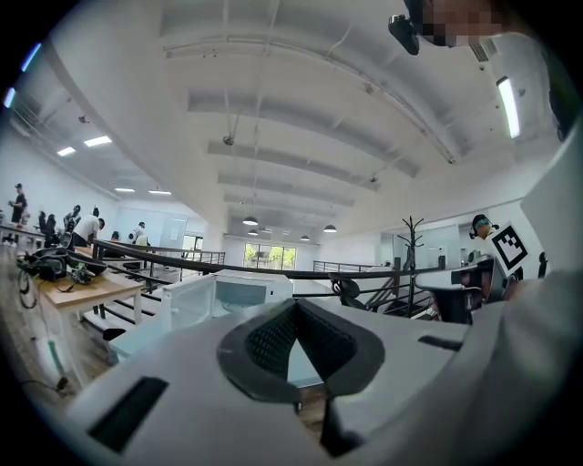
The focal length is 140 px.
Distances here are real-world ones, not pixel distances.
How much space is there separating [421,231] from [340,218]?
342.6 cm

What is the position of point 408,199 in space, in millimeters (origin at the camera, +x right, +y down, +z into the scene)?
(3906, -1067, 3785)

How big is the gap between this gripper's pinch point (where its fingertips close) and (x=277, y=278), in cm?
76.4

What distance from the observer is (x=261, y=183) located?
4694 millimetres

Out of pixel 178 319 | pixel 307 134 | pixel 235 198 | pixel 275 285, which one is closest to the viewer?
pixel 178 319

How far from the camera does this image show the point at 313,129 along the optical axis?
229.8cm

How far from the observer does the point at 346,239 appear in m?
5.92

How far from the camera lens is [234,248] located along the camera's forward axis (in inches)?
232.04

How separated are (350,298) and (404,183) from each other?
4.77 metres

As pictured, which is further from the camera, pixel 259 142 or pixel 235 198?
pixel 235 198

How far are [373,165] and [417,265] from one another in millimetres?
3629

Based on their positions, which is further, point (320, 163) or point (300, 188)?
point (300, 188)

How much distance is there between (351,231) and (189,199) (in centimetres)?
585.8

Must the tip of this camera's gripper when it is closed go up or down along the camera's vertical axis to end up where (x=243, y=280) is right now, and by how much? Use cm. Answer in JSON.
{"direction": "down", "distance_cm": 21.4}

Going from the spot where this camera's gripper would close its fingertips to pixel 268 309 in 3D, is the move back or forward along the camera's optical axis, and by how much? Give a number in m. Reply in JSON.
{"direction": "back", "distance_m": 0.019}

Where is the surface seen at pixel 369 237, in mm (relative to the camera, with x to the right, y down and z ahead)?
(3135, 238, 5209)

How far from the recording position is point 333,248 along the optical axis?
6201mm

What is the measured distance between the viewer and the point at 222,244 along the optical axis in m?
5.82

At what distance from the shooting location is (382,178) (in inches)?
148.40

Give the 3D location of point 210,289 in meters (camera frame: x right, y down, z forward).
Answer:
(-0.421, 0.303, 0.618)

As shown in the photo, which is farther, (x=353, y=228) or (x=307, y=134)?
(x=353, y=228)

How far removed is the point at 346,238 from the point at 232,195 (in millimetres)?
5275

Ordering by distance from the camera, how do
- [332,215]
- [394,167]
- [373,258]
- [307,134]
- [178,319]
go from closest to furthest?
[178,319], [307,134], [394,167], [373,258], [332,215]

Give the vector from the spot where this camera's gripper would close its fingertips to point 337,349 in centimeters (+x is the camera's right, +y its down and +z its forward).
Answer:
(1.8, 1.4, -4.8)

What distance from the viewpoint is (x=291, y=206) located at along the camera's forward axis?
5.93 metres

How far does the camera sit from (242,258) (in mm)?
5845

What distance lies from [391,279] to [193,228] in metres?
7.06
